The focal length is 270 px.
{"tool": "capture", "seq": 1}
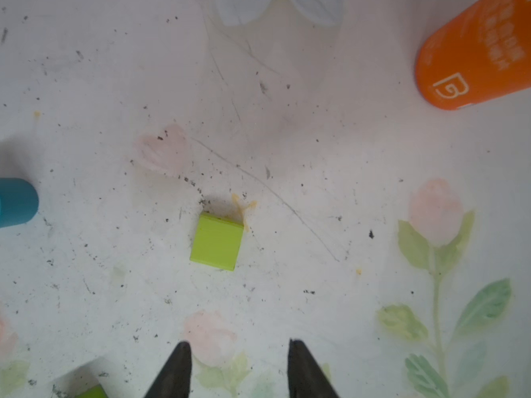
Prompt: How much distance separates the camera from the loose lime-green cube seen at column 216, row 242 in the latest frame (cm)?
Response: Around 17.5 centimeters.

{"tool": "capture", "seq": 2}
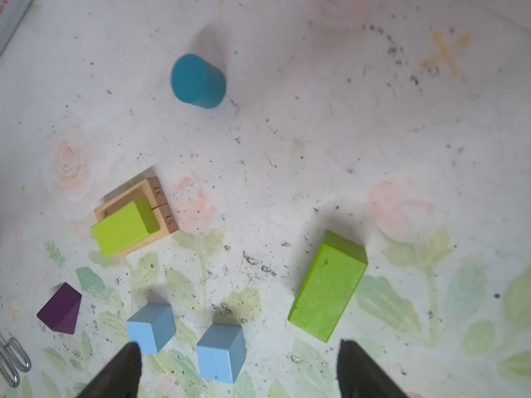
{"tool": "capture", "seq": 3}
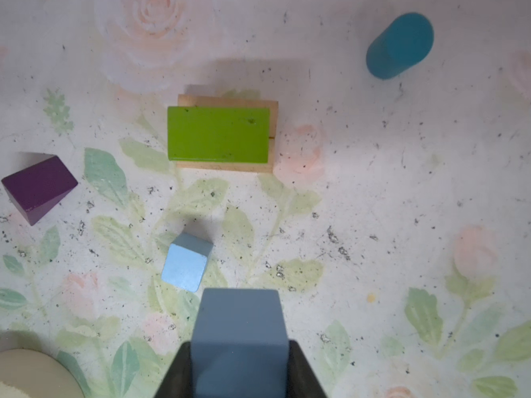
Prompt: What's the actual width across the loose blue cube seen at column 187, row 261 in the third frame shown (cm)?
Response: It measures about 3.0 centimeters.

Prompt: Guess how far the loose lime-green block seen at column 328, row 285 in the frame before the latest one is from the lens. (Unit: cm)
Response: The depth is 17.3 centimeters.

